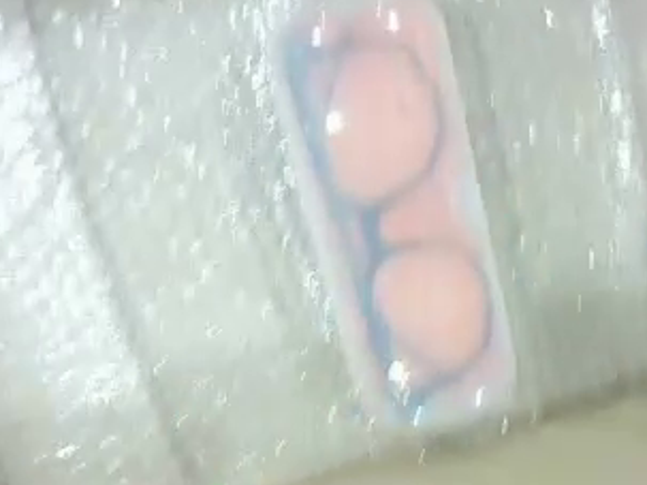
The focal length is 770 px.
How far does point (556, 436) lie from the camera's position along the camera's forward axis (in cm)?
29.6

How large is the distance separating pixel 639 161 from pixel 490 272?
0.072 meters

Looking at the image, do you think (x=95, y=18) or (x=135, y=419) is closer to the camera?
(x=95, y=18)

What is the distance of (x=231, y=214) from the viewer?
0.293m

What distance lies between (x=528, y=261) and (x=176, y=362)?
0.145m

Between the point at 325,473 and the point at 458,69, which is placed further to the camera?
the point at 325,473

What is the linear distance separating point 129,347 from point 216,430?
0.050 metres

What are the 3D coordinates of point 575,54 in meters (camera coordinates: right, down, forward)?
(0.091, -0.071, 0.270)

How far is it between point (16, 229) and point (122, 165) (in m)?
0.052

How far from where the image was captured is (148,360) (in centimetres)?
30.7

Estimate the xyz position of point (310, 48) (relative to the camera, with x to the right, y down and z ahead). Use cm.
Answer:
(-0.6, -6.6, 26.0)

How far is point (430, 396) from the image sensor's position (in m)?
0.285

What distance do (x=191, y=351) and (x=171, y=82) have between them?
10.5 cm

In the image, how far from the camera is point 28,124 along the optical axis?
283 millimetres

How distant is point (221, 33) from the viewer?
0.906 feet

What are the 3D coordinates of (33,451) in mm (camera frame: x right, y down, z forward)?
(-130, 87, 317)

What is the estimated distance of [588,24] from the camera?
266 millimetres

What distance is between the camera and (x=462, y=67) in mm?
269

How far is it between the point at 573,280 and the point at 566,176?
1.68 inches

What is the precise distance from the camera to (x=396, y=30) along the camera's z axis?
260 millimetres
